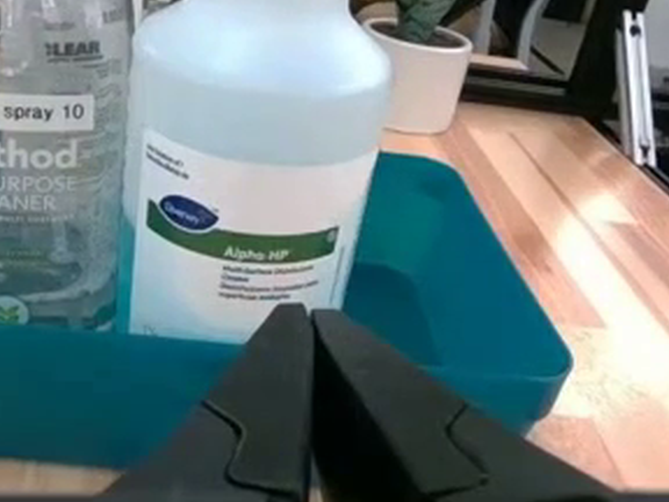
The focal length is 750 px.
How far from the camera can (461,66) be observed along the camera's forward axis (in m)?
0.65

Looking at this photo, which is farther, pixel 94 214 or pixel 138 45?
pixel 94 214

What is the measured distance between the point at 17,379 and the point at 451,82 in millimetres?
490

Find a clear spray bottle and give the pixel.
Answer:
[19,135]

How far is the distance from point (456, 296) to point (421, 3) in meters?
0.34

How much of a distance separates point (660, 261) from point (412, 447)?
0.50m

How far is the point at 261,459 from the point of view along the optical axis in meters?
0.06

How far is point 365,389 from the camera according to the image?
0.258 feet

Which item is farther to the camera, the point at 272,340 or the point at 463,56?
the point at 463,56

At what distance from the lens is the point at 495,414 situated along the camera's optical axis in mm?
266

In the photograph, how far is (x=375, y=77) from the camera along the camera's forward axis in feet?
0.76

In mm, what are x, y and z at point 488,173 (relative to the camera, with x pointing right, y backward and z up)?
(119, -606, 62)

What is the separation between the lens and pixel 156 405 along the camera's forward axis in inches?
10.12

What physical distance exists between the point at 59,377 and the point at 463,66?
1.623ft

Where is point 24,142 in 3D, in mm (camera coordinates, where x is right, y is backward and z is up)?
(-101, -234, 35)

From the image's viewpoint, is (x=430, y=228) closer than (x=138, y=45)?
No

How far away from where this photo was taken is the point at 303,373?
0.267ft

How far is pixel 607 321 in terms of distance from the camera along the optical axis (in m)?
0.45
